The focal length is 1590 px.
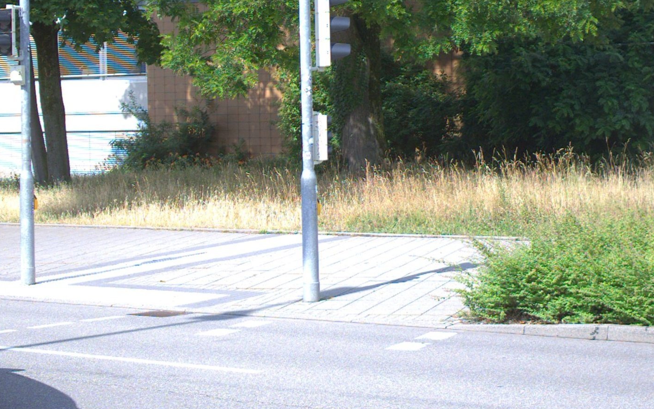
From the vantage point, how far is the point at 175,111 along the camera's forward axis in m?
41.7

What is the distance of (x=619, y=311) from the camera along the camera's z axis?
43.8 ft

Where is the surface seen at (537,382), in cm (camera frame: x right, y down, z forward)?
(142, 119, 1083)

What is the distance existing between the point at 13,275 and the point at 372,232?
5569 mm

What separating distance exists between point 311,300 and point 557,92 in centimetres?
1658

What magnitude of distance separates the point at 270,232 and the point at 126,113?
19808 millimetres

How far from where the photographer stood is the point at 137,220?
25795 mm

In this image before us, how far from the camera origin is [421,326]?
46.4 ft

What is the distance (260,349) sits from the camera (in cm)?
1279

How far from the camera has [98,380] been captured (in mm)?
10918

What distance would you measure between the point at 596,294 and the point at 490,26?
12.0m

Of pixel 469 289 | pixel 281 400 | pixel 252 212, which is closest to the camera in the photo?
pixel 281 400

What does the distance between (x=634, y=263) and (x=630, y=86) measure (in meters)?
17.4

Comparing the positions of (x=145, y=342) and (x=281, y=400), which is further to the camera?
(x=145, y=342)

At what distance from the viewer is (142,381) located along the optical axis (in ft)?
36.3

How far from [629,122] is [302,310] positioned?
15947 mm

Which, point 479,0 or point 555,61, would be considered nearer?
point 479,0

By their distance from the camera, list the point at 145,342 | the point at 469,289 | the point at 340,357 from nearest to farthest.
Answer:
1. the point at 340,357
2. the point at 145,342
3. the point at 469,289

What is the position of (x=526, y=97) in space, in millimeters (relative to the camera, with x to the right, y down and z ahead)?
(4023, -2132, 32157)

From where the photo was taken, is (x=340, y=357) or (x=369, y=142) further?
(x=369, y=142)

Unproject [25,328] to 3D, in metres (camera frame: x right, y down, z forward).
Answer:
(-2.72, 1.12, 14.30)

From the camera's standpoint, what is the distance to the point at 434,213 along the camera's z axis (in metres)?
22.9

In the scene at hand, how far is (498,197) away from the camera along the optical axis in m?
23.3
